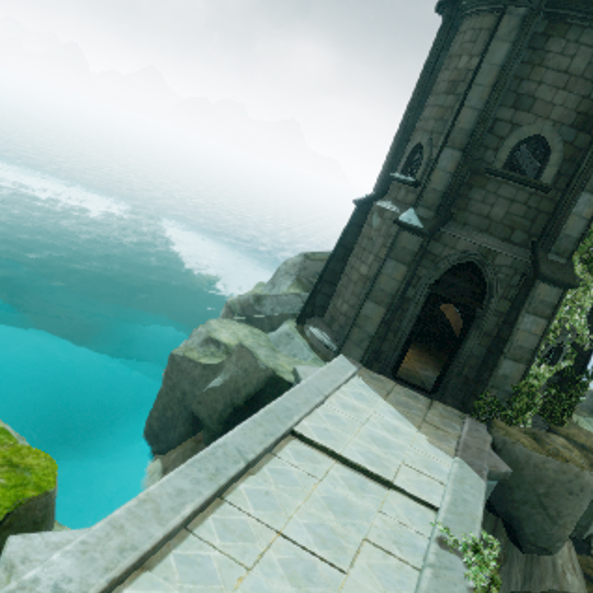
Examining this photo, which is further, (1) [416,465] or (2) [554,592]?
(2) [554,592]

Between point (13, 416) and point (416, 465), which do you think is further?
point (13, 416)

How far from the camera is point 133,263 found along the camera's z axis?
71533 mm

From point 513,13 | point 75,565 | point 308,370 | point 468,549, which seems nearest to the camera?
point 75,565

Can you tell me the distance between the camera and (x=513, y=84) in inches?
619

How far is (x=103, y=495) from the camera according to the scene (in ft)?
51.9

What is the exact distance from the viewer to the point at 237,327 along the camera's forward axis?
20091mm

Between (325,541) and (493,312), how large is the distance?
9437mm

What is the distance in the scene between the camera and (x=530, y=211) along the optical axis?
15747mm

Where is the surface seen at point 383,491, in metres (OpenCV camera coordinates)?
(1.44, 3.39, 10.29)

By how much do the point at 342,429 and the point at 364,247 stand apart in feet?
24.5

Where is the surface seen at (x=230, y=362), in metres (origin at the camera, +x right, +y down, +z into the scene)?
(-1.87, 1.86, 16.06)

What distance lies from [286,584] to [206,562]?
1023 millimetres

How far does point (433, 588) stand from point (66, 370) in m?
20.7

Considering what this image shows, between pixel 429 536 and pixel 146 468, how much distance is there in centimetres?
985

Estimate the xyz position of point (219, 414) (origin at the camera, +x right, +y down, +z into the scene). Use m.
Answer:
(-2.15, 3.26, 15.78)

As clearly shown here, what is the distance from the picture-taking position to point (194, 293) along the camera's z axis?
236 feet

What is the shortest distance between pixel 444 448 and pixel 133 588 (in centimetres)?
859

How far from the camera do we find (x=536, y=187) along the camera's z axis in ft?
50.8

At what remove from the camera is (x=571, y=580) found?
17.4 metres

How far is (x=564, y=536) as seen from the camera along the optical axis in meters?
14.7

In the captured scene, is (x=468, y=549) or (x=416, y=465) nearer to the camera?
(x=468, y=549)

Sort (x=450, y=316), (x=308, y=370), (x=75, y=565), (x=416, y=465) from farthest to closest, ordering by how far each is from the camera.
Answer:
(x=450, y=316), (x=308, y=370), (x=416, y=465), (x=75, y=565)
